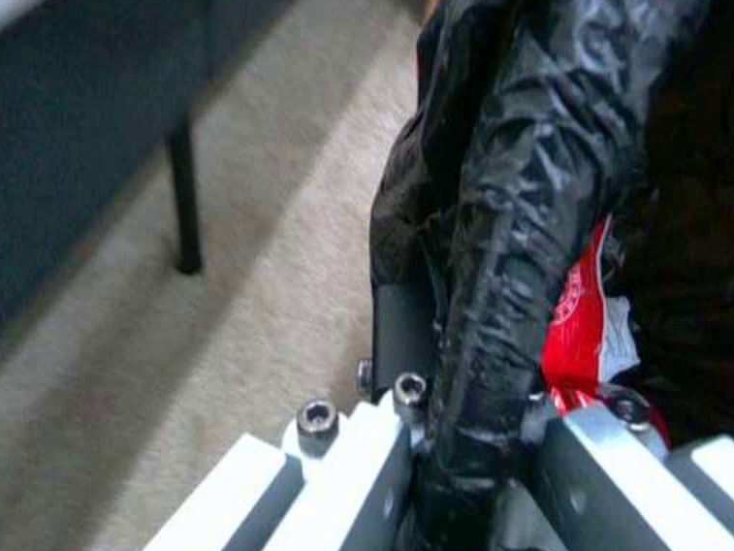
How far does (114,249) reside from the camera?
1.752 feet

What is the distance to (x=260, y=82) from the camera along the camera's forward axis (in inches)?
28.76

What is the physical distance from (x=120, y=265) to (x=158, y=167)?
0.401ft

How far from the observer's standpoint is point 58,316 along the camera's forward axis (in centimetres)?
48.4

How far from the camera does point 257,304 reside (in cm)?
53.8

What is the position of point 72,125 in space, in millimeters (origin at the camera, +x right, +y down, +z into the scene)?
(-163, -62, 271)

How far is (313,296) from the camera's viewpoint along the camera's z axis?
21.99 inches

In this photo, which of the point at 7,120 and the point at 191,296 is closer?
the point at 7,120

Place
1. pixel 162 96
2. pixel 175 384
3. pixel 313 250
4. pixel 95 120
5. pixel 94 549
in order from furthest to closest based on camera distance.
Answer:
pixel 313 250 > pixel 175 384 > pixel 94 549 > pixel 162 96 > pixel 95 120

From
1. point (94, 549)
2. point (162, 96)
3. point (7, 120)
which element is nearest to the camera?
point (7, 120)

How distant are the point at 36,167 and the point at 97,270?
0.946ft

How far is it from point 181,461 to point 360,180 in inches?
14.27

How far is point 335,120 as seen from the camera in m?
0.726

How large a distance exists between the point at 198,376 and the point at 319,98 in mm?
397

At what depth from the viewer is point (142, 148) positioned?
1.127 ft

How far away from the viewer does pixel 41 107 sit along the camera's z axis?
245 mm

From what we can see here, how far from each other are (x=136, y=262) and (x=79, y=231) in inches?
9.25

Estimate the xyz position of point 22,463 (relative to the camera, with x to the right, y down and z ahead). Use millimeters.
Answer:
(-290, 119, 414)

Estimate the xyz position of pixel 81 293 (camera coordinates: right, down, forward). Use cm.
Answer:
(-29.2, 1.4, 50.2)

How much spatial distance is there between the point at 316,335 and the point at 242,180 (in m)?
0.198

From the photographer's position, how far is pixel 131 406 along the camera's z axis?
455 millimetres

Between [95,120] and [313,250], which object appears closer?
[95,120]

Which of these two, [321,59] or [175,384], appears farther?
[321,59]
